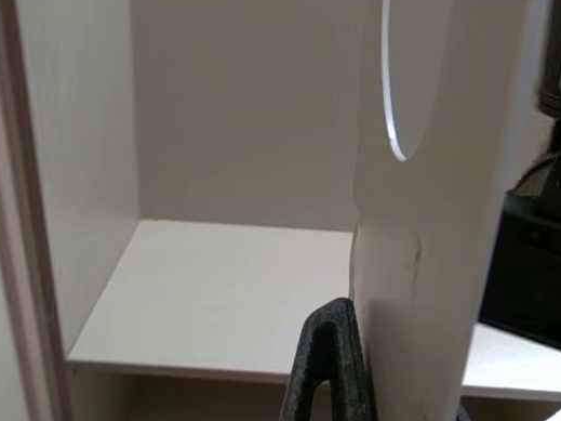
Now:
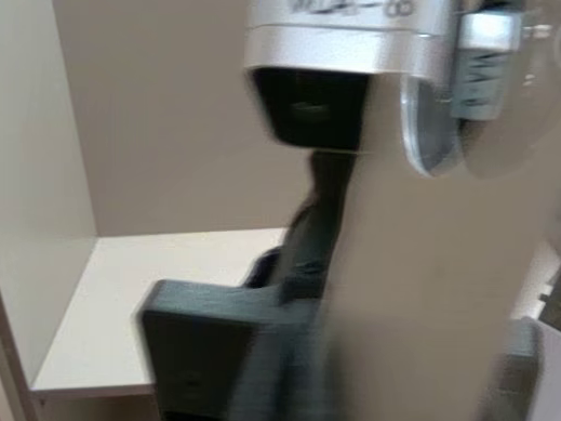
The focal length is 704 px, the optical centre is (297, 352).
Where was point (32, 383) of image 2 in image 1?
[68, 353]
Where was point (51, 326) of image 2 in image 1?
[90, 299]
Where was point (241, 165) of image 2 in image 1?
[291, 164]
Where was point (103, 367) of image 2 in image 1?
[133, 344]
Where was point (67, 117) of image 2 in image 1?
[128, 98]
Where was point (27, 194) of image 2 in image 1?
[85, 169]
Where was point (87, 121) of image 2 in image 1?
[146, 105]
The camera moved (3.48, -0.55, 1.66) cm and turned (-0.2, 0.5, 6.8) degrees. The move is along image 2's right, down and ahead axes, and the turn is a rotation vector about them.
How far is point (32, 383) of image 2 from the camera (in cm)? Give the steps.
Match in image 1: (68, 353)
Lens distortion: small
With the camera's turn undone = (68, 353) rotated by (0.2, -0.5, -6.8) degrees = (63, 378)
Parallax in x = 63 - 32 = 31 px
Pixels from centre = 63 - 297 = -234 px
Depth = (focal length * move right - pixels from centre * move ahead) / parallax = (704 * 3.48 - (-234) * 1.66) / 31 = (2449.92 - (-388.44)) / 31 = 2838.36 / 31 = 91.6 cm
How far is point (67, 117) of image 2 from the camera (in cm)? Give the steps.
Match in image 1: (128, 98)
Lens distortion: small
With the camera's turn undone = (128, 98) rotated by (0.2, -0.5, -6.8) degrees = (92, 117)
Parallax in x = 92 - 67 = 25 px
Pixels from centre = 92 - 297 = -205 px
Depth = (focal length * move right - pixels from centre * move ahead) / parallax = (704 * 3.48 - (-205) * 1.66) / 25 = (2449.92 - (-340.3)) / 25 = 2790.22 / 25 = 111.6 cm
